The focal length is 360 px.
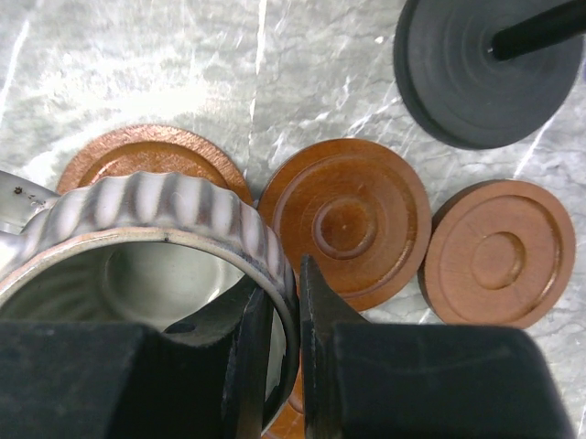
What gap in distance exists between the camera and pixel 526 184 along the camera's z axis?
9.01 inches

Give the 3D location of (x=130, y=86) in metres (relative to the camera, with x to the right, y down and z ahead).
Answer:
(-0.094, -0.073, 0.198)

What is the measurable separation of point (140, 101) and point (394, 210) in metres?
0.16

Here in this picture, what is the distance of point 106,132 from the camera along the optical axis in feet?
0.66

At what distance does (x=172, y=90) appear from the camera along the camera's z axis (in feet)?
0.66

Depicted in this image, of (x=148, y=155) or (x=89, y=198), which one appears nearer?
(x=89, y=198)

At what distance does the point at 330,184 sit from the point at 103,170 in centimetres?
12.8

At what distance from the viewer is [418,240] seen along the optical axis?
0.23m

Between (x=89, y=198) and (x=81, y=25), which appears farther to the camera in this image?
(x=81, y=25)

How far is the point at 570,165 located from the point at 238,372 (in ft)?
0.88

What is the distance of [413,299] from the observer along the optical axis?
0.25 metres

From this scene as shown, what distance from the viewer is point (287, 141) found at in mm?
215

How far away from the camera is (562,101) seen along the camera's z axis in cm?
21.7

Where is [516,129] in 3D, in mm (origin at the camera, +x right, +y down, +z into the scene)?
(131, -53, 216)

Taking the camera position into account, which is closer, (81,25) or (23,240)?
(23,240)

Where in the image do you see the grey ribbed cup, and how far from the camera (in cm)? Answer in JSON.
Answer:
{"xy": [155, 215], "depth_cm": 9.7}

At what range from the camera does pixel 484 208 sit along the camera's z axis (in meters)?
0.23

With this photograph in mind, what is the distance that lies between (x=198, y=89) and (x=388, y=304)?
181 millimetres
